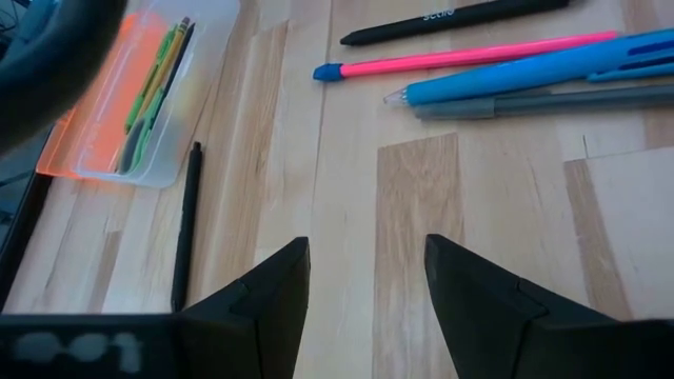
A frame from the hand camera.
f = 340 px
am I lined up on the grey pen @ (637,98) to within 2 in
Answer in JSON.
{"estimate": false}
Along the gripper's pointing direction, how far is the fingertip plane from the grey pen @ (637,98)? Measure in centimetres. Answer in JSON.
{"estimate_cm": 4.7}
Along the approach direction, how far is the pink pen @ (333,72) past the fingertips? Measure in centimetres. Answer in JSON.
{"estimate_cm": 15.0}
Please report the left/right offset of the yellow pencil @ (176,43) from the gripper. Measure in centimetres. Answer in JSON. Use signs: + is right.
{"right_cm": -18.9}
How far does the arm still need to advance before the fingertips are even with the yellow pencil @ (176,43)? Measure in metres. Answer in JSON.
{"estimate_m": 0.305}
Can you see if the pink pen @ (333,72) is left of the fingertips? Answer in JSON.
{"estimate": true}
